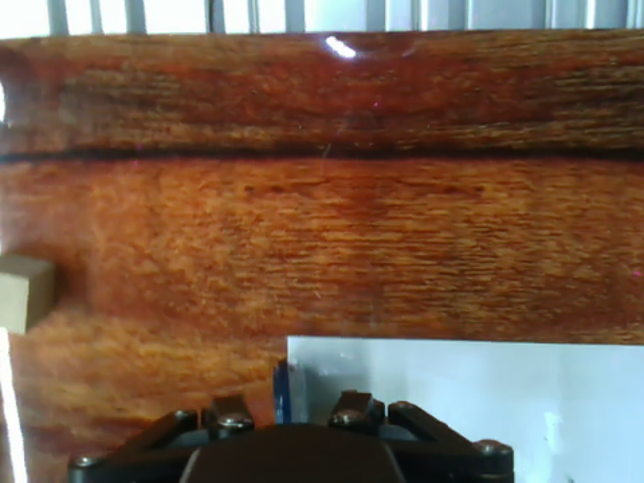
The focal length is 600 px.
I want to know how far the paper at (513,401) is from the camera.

0.337 m

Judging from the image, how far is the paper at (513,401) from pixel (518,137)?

0.143 m

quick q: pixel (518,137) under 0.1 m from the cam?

no

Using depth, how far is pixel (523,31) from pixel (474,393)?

0.189 m

